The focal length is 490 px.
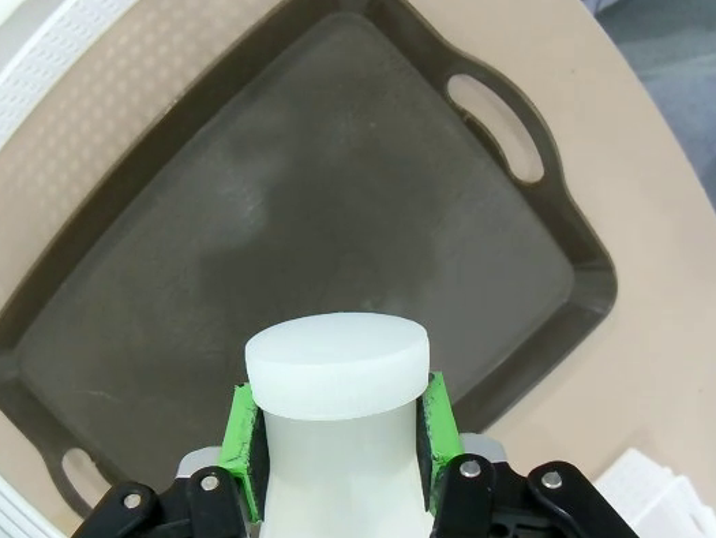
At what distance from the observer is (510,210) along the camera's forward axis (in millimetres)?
316

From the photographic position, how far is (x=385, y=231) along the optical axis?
0.312 metres

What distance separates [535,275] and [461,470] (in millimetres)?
252

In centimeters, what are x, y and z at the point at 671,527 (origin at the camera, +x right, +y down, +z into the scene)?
(33.2, 26.1, 39.0)

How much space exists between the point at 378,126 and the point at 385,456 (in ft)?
0.746

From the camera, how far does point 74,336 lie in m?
0.304

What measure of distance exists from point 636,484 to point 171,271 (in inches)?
15.01

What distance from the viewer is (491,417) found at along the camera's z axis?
1.022 feet

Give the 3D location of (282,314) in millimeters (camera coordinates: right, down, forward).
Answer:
(-48, 29, 315)

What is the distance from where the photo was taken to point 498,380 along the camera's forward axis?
0.326 metres

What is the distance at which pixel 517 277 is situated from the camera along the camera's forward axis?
12.77 inches

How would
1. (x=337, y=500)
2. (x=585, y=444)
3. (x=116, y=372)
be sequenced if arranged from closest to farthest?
(x=337, y=500) → (x=116, y=372) → (x=585, y=444)

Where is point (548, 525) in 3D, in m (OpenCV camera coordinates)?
(0.040, 0.051, 0.086)

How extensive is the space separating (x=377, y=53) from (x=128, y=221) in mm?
191

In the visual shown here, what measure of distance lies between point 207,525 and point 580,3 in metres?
0.380

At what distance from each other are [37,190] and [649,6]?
82.3 cm

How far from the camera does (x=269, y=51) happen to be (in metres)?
0.281

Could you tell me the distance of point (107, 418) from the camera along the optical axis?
1.035ft

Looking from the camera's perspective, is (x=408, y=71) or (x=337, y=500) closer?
(x=337, y=500)

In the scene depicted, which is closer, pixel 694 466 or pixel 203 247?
pixel 203 247

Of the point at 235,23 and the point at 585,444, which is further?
the point at 585,444

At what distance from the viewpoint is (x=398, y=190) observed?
308 mm

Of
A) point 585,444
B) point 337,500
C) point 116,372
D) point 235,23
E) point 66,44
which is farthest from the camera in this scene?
point 585,444
